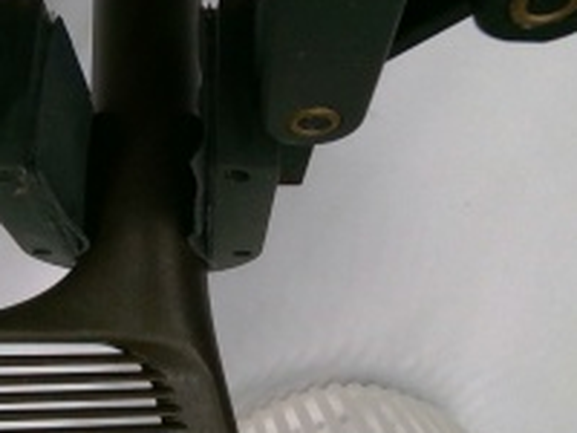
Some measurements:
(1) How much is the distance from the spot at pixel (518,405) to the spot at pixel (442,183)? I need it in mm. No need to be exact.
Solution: 97 mm
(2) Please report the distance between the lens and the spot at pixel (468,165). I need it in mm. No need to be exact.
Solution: 195 mm
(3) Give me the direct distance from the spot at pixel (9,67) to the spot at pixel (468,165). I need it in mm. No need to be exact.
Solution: 149 mm
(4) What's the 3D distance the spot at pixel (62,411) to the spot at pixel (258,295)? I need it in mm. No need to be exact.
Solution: 107 mm
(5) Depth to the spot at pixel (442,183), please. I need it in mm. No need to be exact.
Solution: 195 mm
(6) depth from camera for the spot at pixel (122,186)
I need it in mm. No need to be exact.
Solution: 94 mm
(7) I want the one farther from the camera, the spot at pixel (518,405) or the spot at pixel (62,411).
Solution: the spot at pixel (518,405)
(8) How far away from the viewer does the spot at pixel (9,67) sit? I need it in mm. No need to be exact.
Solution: 75 mm
